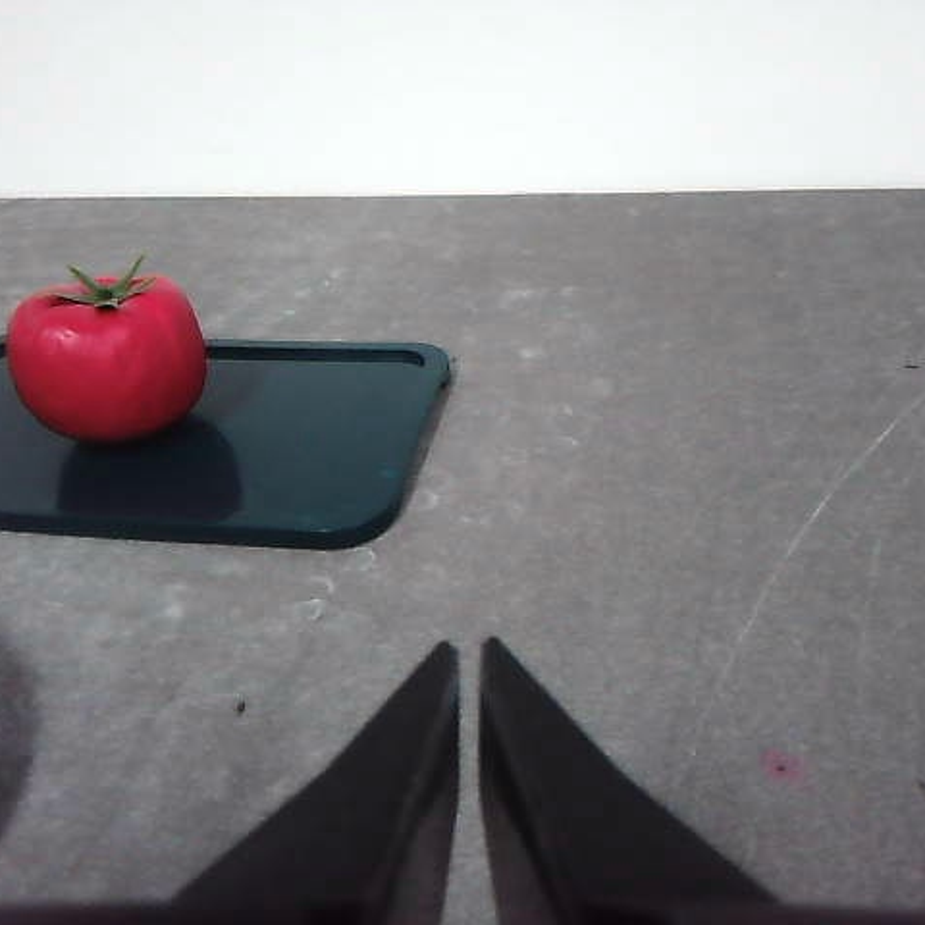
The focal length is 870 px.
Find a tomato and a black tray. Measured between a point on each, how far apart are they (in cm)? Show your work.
Tomato: at (108, 365), depth ≈ 35.7 cm
Black tray: at (297, 451), depth ≈ 38.1 cm
Gap across the image ≈ 8.0 cm
Depth gap = 38.1 − 35.7 = 2.4 cm
Distance = √(gap across the image² + depth gap²) = √(8.0² + 2.4²) = 8.4 cm
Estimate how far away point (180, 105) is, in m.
0.70
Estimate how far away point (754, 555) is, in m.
0.31
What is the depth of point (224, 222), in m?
0.67
